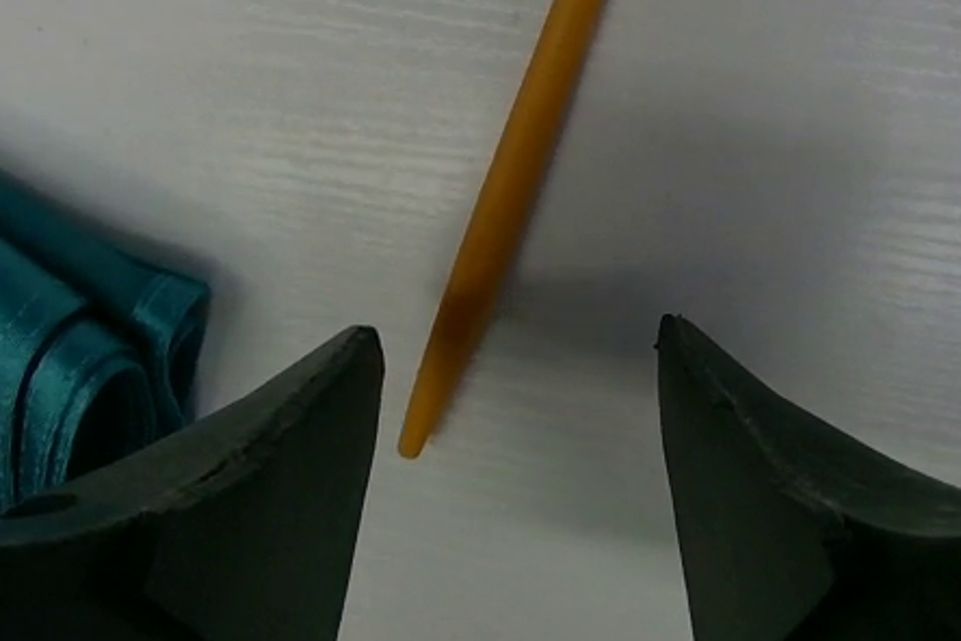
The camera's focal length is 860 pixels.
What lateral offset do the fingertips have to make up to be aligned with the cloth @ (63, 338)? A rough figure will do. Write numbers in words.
Left eight centimetres.

